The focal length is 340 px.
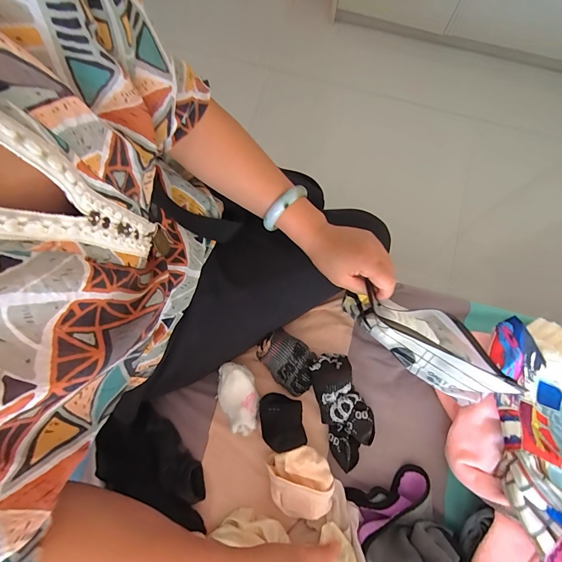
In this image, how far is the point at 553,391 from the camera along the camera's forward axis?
47.2 cm

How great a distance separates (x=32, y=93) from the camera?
200 millimetres

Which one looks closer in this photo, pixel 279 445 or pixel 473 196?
pixel 279 445

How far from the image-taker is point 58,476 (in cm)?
24.9

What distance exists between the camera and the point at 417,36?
51.50 inches

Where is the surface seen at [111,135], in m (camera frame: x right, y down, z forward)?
(-0.132, -0.114, 0.264)

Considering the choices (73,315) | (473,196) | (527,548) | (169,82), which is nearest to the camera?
(73,315)

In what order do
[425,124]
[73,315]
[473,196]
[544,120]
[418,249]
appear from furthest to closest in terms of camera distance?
[418,249]
[473,196]
[425,124]
[544,120]
[73,315]

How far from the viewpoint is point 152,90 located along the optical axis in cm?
32.0

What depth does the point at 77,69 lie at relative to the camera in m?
0.235

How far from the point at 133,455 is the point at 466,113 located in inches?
58.86

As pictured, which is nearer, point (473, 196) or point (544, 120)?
point (544, 120)

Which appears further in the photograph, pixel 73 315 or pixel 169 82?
pixel 169 82

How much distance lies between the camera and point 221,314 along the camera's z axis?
0.440 meters

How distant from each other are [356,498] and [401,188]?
1746mm

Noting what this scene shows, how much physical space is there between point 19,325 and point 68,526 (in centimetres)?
24.1

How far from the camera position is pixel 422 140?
154.3 centimetres

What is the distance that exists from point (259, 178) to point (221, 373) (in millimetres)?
277

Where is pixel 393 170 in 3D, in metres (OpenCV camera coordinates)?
(0.610, -0.599, 1.834)

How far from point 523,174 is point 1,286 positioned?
185.3cm

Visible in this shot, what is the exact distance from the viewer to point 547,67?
126.9 centimetres

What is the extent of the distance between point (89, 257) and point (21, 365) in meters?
0.091

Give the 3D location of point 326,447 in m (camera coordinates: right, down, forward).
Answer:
(0.066, 0.242, 0.489)
